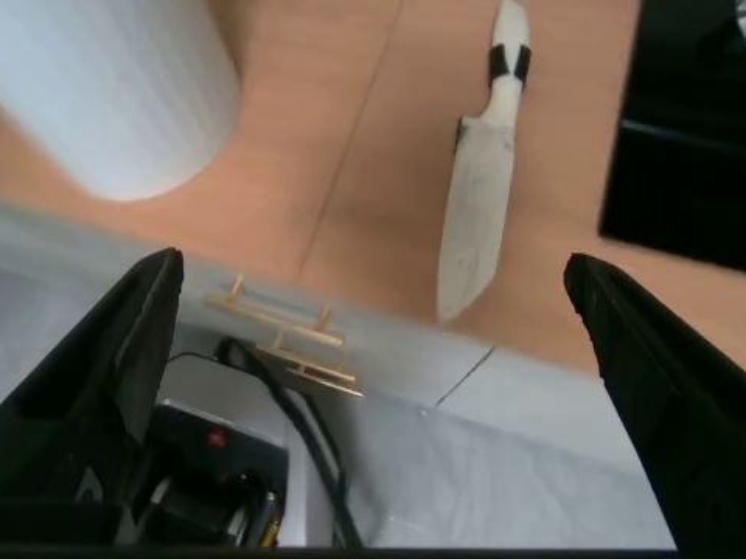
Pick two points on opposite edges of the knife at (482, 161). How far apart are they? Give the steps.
Actual size ≈ 4.4 cm
Endpoints: (455, 157), (512, 166)
Size in pixels = sqrt((512 - 455)^2 + (166 - 157)^2) = 58 px
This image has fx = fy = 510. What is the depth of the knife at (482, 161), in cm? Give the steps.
Depth = focal length * actual size / size in pixels = 510 * 4.4 / 58 = 38.7 cm
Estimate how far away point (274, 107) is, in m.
0.42
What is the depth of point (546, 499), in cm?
105.9
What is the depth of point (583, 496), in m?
1.05
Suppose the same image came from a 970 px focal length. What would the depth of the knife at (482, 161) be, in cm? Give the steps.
Depth = focal length * actual size / size in pixels = 970 * 4.4 / 58 = 73.6 cm
